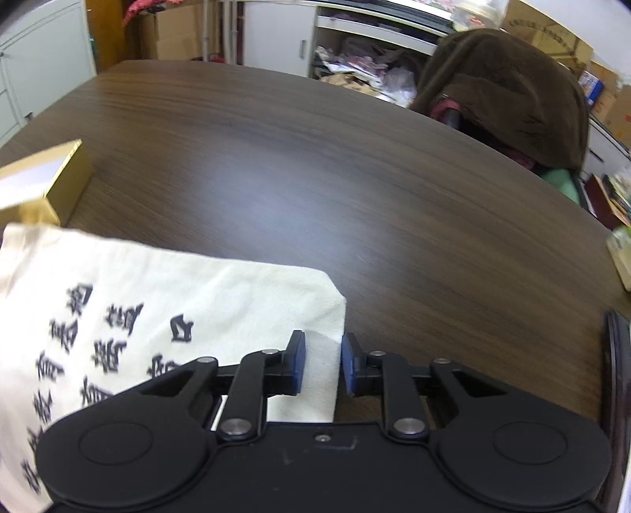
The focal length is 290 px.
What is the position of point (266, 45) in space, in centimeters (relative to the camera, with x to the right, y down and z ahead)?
(-32.4, -123.6, 124.6)

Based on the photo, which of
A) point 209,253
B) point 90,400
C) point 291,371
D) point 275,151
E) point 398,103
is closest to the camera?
point 291,371

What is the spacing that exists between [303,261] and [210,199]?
99 mm

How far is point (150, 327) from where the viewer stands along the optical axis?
6.39 inches

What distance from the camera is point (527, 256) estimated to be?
0.26m

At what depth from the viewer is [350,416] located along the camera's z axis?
0.14 metres

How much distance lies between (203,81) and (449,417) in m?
0.52

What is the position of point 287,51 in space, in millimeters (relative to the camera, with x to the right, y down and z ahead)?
(-205, -1170, 1241)

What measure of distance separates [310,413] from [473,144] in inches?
16.34

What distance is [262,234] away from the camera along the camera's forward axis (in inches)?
8.56

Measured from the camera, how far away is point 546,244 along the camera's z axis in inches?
10.81

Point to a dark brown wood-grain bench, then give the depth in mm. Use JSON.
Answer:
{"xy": [335, 165], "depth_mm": 278}

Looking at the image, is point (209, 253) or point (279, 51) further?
point (279, 51)

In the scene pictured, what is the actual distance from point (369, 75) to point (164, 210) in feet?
4.71

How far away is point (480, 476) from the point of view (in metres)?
0.04

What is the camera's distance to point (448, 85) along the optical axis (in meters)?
0.75

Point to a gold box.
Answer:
(67, 173)

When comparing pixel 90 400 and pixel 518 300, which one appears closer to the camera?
pixel 90 400

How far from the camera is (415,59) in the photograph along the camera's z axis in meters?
1.22
